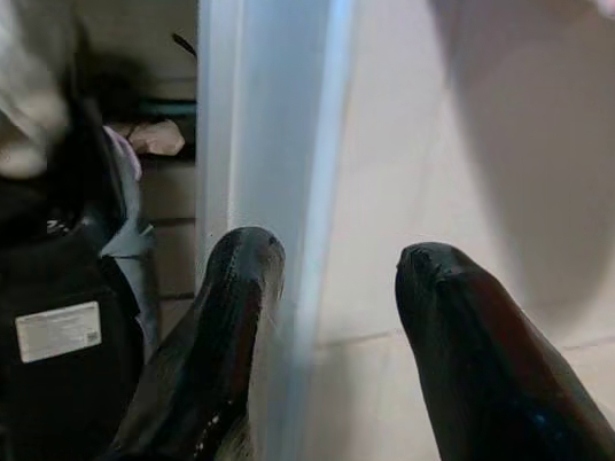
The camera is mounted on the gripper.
nearest to cam (point (404,21)|point (71,302)) ... point (404,21)
depth to point (126,204) (centimeters) ... 46
distant one of point (420,249), point (102,273) ... point (102,273)
Euclidean point (314,150)–point (427,44) (centimeters) ... 7
point (404,21) to point (420,249) dist (centimeters) ... 14
point (314,150) camera range (centimeters) ... 21
point (126,204) ↔ point (71,302) distance (centimeters) ... 11
